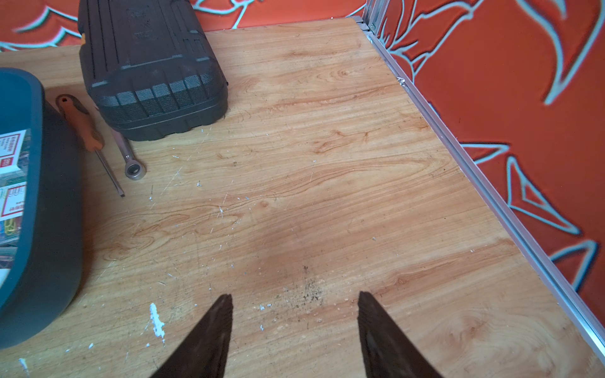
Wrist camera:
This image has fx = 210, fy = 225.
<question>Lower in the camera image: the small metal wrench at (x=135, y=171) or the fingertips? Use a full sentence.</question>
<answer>In the camera image, the fingertips appear lower than the small metal wrench at (x=135, y=171).</answer>
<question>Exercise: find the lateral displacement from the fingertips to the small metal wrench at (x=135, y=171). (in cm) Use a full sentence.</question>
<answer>The lateral move that lines the hand up with the small metal wrench at (x=135, y=171) is 19 cm to the left.</answer>
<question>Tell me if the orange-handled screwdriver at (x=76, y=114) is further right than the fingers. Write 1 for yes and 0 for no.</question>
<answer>0</answer>
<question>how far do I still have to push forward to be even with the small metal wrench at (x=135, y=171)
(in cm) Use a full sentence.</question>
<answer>The approach-axis offset between the TCP and the small metal wrench at (x=135, y=171) is 16 cm.</answer>
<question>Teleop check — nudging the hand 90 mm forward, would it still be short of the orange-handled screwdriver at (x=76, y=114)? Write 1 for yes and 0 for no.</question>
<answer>1</answer>
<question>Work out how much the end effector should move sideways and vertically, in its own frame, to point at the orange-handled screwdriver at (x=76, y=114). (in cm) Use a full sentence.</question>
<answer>In the end effector's frame, pointing the fingers straight at the orange-handled screwdriver at (x=76, y=114) calls for a shift of 27 cm to the left and 4 cm up.</answer>
